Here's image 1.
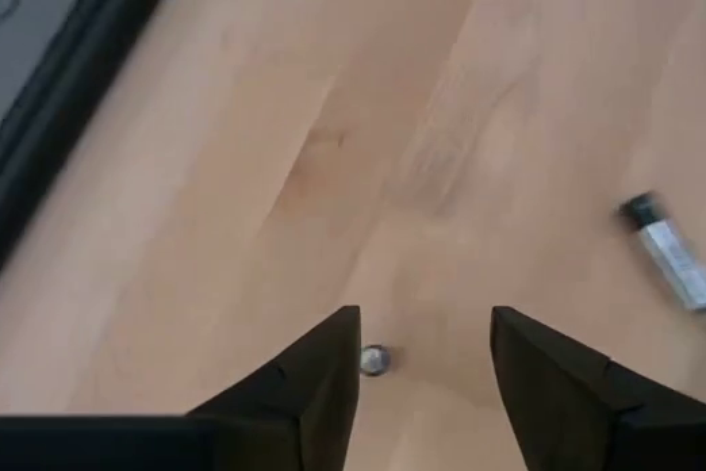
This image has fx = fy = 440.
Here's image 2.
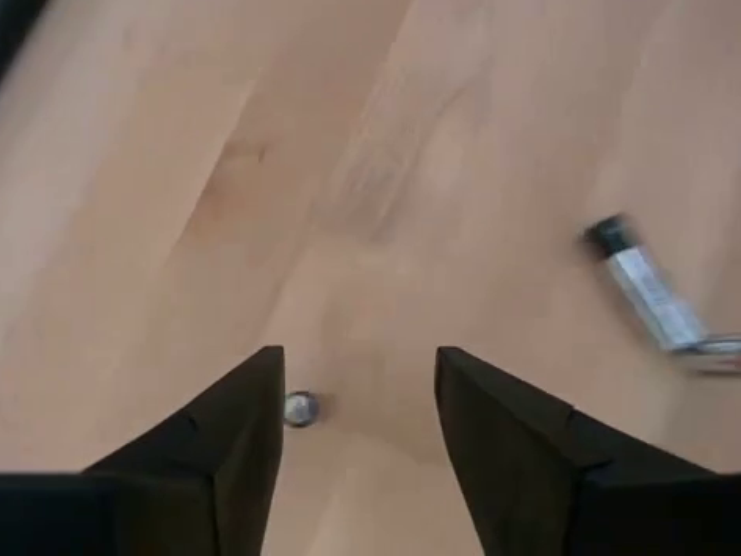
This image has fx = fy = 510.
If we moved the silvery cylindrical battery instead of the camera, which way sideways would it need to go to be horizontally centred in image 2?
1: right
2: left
2
